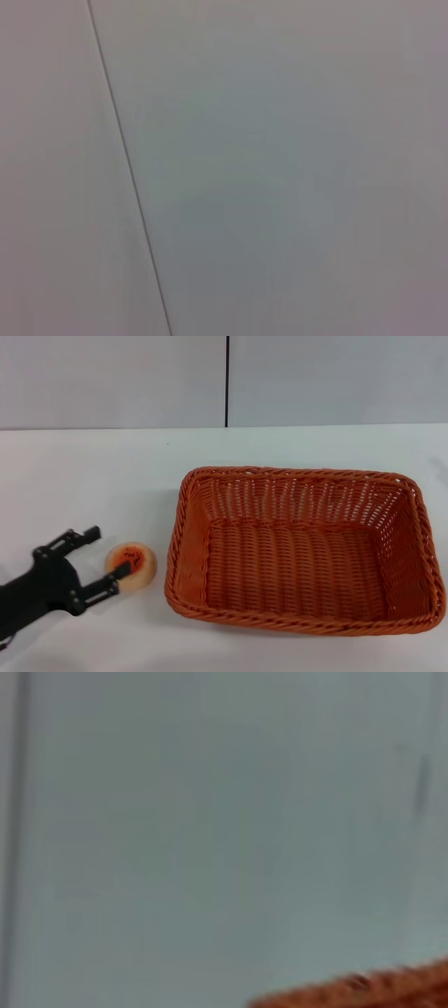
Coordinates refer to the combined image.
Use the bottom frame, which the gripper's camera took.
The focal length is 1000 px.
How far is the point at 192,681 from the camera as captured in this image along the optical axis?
558 millimetres

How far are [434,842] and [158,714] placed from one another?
0.323 metres

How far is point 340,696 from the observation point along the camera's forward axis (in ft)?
2.177

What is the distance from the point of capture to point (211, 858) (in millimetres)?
612

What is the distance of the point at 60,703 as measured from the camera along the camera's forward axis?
50.0cm

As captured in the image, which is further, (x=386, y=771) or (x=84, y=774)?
(x=386, y=771)

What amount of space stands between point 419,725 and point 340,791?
0.307ft

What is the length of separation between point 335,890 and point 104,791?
9.34 inches

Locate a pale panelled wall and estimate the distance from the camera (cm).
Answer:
[177, 771], 57.1 cm

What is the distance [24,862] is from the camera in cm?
51.2

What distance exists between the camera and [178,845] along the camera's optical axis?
0.587 meters

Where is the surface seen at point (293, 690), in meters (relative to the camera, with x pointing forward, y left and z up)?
(0.627, -0.042, 0.091)

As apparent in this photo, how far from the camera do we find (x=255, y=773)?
24.48 inches

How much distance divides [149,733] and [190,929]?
135mm

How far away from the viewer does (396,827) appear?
2.461ft

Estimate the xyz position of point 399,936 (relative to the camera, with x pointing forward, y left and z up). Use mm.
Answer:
(792, -136, -75)

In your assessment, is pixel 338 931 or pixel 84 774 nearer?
pixel 84 774
